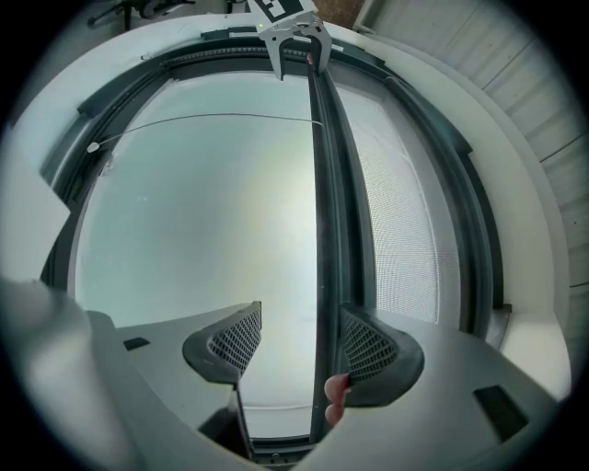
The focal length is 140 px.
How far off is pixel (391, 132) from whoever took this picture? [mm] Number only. 297
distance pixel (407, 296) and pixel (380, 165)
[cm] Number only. 25.4
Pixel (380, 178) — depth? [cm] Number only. 23.5
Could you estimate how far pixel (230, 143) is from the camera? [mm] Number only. 187
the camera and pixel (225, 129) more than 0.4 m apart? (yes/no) no
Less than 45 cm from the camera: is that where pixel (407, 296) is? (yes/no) yes
